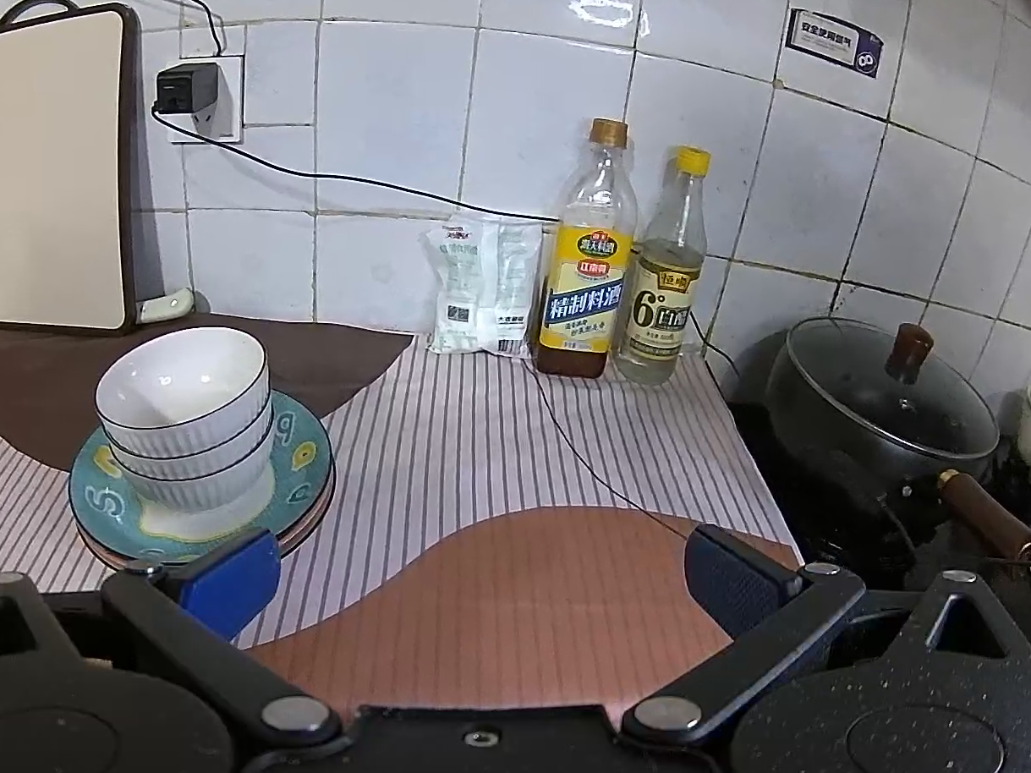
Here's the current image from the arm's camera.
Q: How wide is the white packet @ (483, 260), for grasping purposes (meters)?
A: 0.099 m
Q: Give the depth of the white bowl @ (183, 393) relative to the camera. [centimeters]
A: 41.7 cm
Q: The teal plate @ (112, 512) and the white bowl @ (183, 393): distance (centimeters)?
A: 10.6 cm
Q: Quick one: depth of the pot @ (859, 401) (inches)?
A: 19.3 in
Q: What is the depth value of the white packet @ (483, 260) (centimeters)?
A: 64.1 cm
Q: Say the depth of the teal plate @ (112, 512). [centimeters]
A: 40.0 cm
